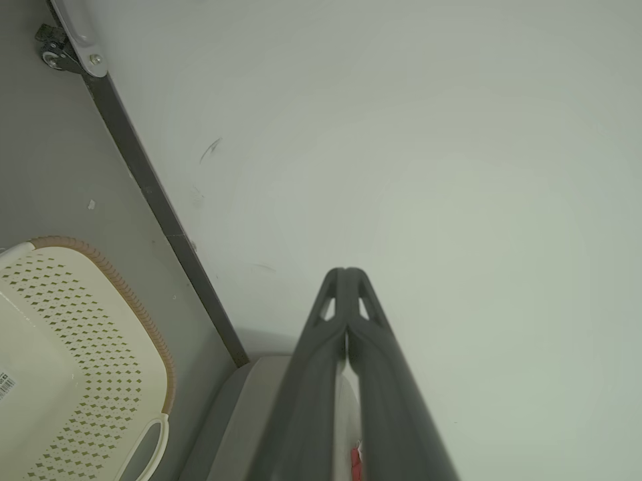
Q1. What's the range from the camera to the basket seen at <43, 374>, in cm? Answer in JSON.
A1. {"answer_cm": 45.7}

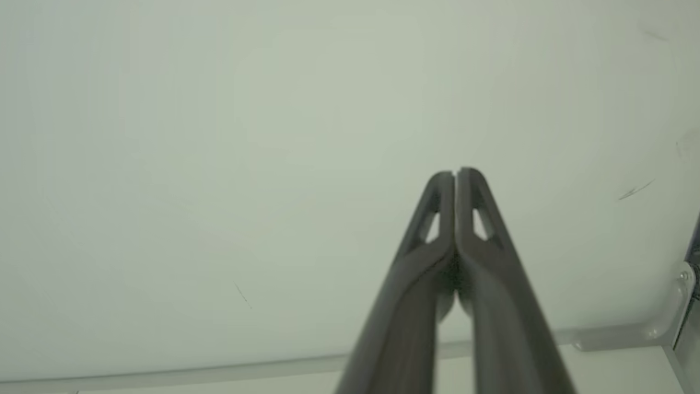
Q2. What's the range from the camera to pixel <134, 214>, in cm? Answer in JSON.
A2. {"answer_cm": 74.2}

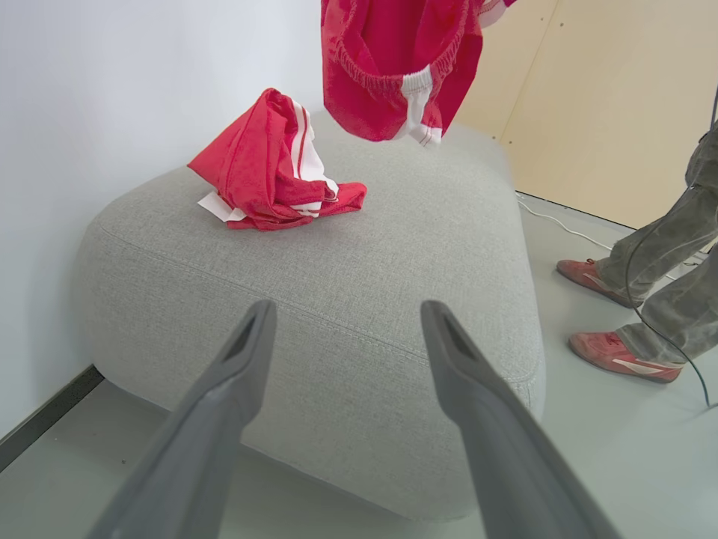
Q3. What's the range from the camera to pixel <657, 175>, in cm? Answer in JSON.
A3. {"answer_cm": 158.9}

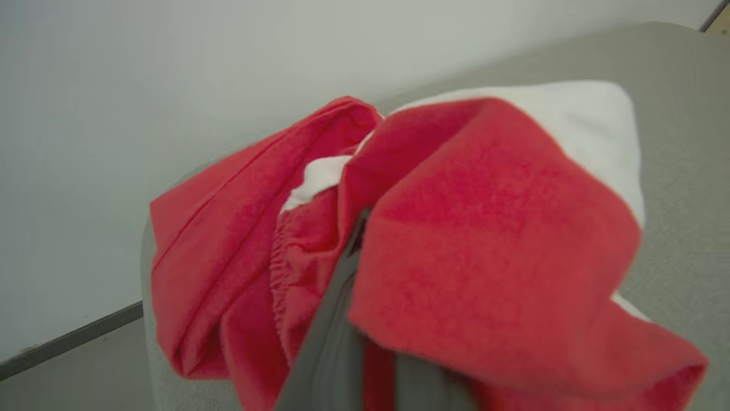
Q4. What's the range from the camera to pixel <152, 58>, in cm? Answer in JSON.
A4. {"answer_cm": 24.1}

